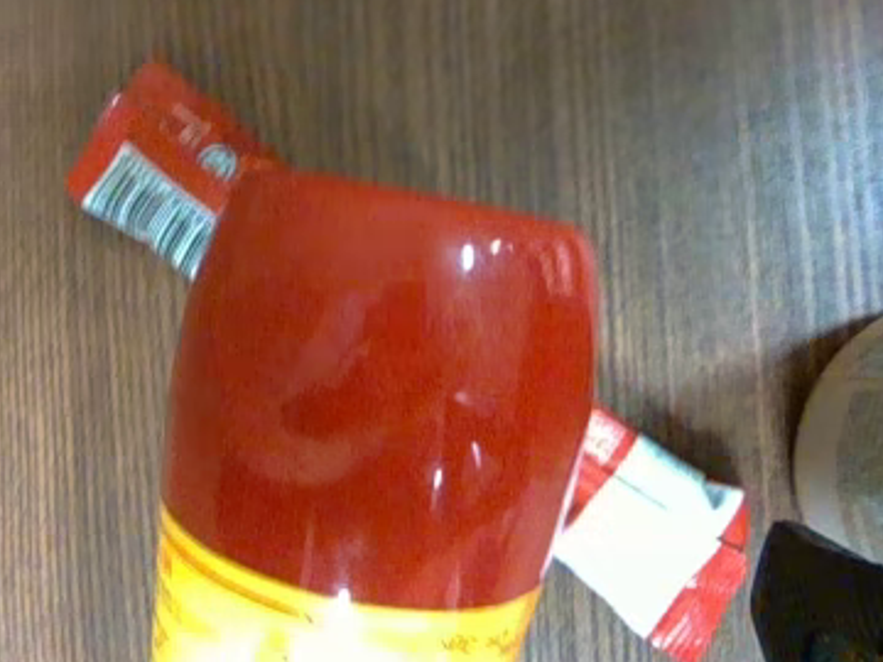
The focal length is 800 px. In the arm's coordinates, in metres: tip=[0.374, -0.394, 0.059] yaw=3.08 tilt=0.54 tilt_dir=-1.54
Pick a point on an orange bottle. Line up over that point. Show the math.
Orange bottle: at (386, 356)
Where the gripper would land: (389, 478)
Offset right in the picture: about 0.003 m
Offset up in the picture: about 0.024 m
Picture right, in the arm's axes = (cos(yaw), sin(yaw)) = (cos(3.08), sin(3.08)) = (-0.998, 0.062)
Picture up, in the arm's axes = (-sin(yaw), cos(yaw)) = (-0.062, -0.998)
Move = offset right * picture right + offset up * picture up = 0.003 * (-0.998, 0.062) + 0.024 * (-0.062, -0.998) = (-0.004, -0.024) m
Goal = tip + move = (0.374, -0.394) + (-0.004, -0.024) = (0.370, -0.418) m
Distance to move = sqrt((-0.004)^2 + (-0.024)^2) = 0.024 m
Lined up before moving (within 0.02 m)? 0.024 >= 0.02, so no
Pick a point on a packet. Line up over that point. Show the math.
Packet: at (653, 538)
Where the gripper would land: (389, 478)
Offset right in the picture: about 0.048 m
Offset up in the picture: about -0.008 m
Picture right, in the arm's axes = (cos(yaw), sin(yaw)) = (cos(3.08), sin(3.08)) = (-0.998, 0.062)
Picture up, in the arm's axes = (-sin(yaw), cos(yaw)) = (-0.062, -0.998)
Move = offset right * picture right + offset up * picture up = 0.048 * (-0.998, 0.062) + (-0.008) * (-0.062, -0.998) = (-0.047, 0.011) m
Goal = tip + move = (0.374, -0.394) + (-0.047, 0.011) = (0.327, -0.383) m
Distance to move = sqrt((-0.047)^2 + 0.011^2) = 0.048 m
Lined up before moving (within 0.02 m)? 0.048 >= 0.02, so no
